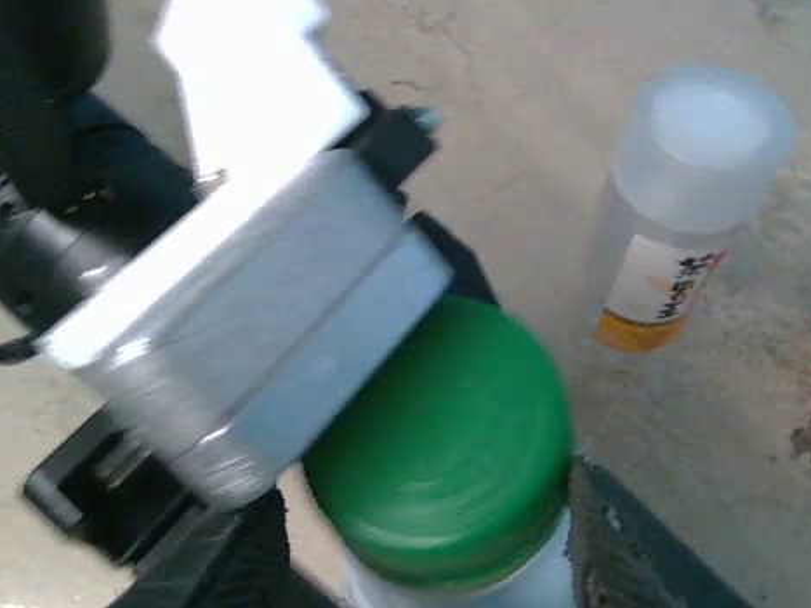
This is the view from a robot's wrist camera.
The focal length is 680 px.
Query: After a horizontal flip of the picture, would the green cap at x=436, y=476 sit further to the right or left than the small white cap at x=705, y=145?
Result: right
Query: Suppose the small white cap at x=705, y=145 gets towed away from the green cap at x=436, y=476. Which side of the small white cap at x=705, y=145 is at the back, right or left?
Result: left
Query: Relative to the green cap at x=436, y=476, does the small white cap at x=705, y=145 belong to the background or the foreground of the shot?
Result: the background
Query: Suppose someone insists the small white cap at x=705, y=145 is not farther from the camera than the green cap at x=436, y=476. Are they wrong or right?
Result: wrong
